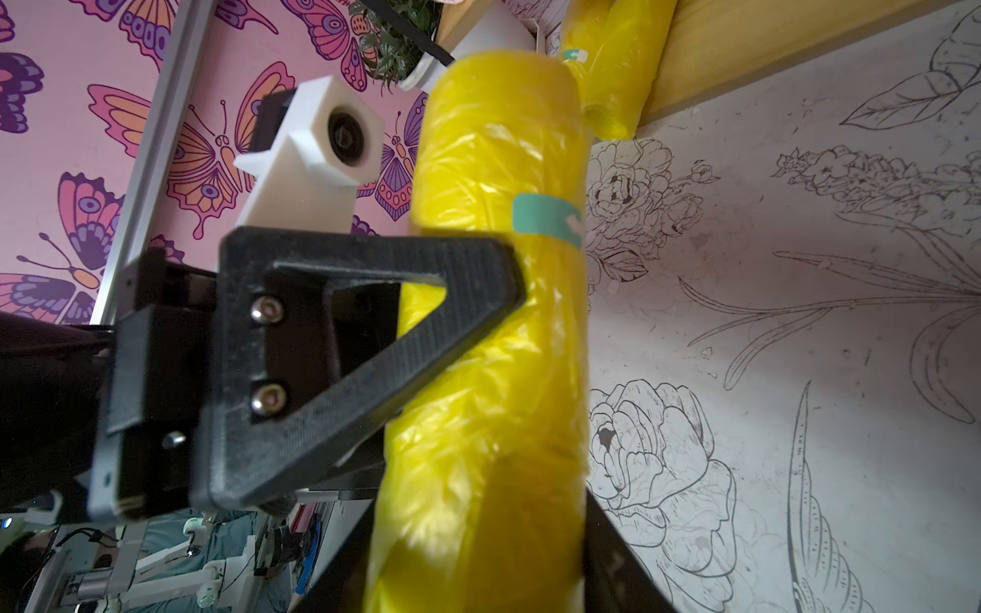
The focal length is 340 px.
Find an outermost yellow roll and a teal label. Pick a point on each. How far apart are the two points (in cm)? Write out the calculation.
Outermost yellow roll: at (482, 494), depth ≈ 6.6 cm
Teal label: at (543, 215), depth ≈ 8.1 cm
Difference across the image ≈ 5.5 cm
Depth difference = 8.1 − 6.6 = 1.5 cm
Total distance = √(difference across the image² + depth difference²) = √(5.5² + 1.5²) = 5.7 cm
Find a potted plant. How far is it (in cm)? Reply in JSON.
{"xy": [396, 62], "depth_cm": 41.4}
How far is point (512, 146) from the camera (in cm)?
8.5
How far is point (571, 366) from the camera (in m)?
0.074
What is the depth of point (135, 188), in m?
0.447
